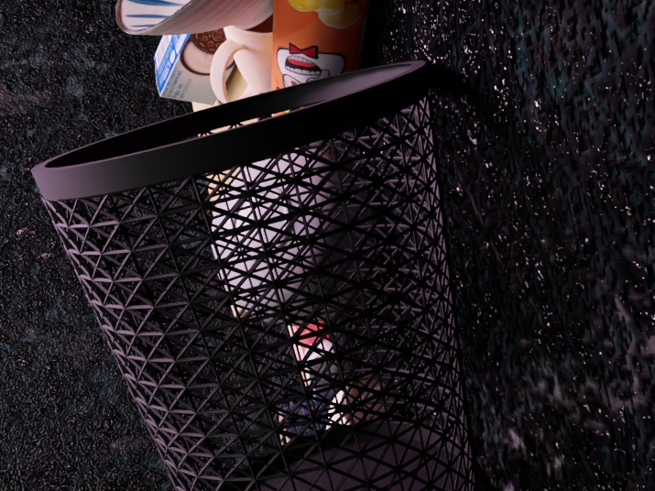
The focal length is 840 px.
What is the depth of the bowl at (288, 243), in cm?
61.9
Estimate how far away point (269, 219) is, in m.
0.720
